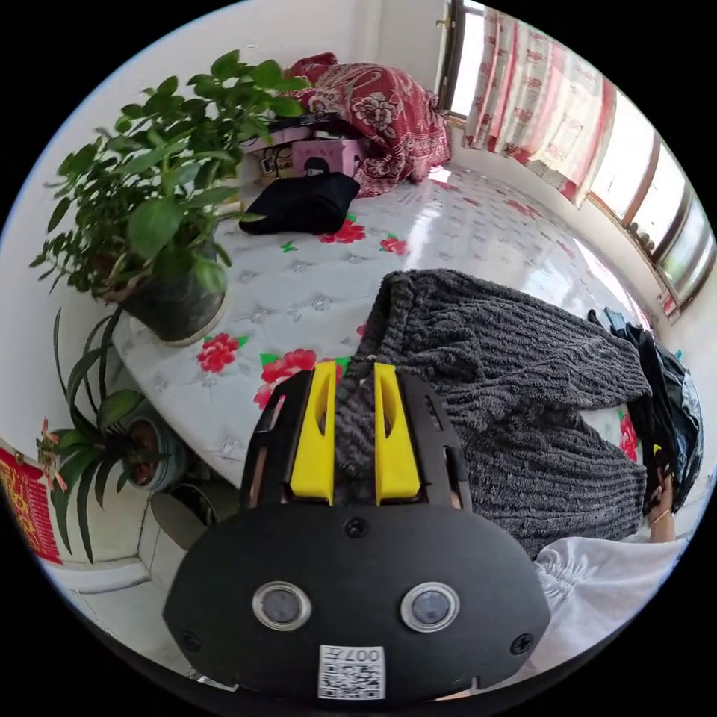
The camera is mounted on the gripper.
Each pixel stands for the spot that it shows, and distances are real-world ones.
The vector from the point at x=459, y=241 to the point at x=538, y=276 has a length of twenty-eight centimetres.
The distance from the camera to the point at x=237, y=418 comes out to twenty-four centimetres.
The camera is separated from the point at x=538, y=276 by forty-seven centimetres.
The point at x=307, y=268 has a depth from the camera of thirty-seven centimetres.
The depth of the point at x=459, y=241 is forty-eight centimetres.
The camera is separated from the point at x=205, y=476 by sixty-two centimetres.
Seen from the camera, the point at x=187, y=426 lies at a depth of twenty-three centimetres.
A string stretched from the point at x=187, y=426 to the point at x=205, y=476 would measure sixty-five centimetres.
